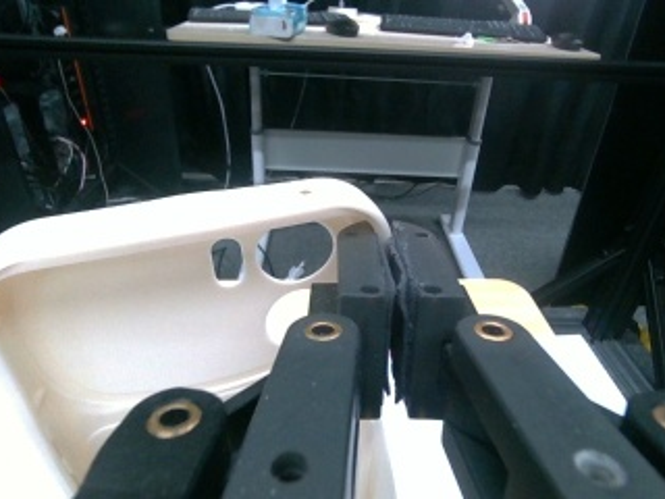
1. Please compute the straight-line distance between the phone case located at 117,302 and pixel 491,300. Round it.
34 cm
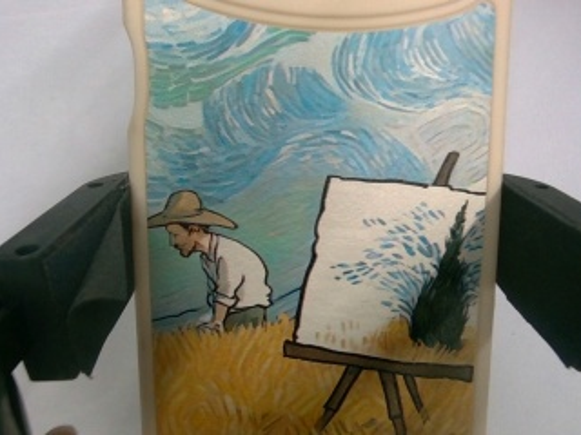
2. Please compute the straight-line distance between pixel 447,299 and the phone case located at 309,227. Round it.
3 cm
